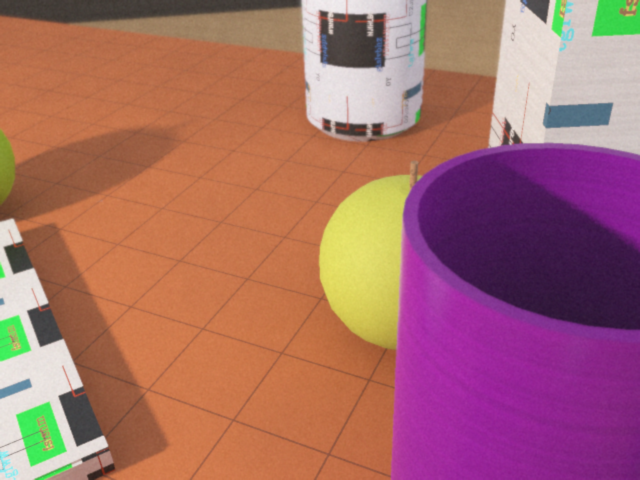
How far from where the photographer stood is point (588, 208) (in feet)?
0.55

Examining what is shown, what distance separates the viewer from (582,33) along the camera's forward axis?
8.48 inches

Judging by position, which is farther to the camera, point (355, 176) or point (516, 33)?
point (355, 176)

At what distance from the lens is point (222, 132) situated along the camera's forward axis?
0.41 m

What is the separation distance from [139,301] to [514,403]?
0.19m

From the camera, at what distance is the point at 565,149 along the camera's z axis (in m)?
0.16

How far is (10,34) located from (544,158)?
0.56 metres

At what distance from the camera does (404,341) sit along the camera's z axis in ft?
0.48

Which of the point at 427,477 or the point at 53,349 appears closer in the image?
the point at 427,477

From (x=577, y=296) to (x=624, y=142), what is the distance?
0.08m

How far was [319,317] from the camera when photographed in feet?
0.87

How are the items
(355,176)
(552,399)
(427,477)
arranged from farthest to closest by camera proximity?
(355,176) → (427,477) → (552,399)

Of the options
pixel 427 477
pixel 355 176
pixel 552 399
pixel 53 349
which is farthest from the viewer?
pixel 355 176

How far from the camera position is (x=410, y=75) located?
0.38 m

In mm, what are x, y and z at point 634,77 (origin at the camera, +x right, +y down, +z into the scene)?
(105, -54, 225)

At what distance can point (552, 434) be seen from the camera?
0.12 m

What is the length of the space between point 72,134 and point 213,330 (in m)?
0.21

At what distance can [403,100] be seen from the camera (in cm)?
38.1

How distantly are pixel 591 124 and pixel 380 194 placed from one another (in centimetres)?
7.8

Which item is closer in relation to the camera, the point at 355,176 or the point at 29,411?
the point at 29,411

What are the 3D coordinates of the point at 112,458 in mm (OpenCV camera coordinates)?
(-65, 68, 212)

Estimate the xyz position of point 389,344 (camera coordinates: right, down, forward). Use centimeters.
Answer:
(2.4, 3.5, 22.9)

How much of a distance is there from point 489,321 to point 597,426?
0.03 meters
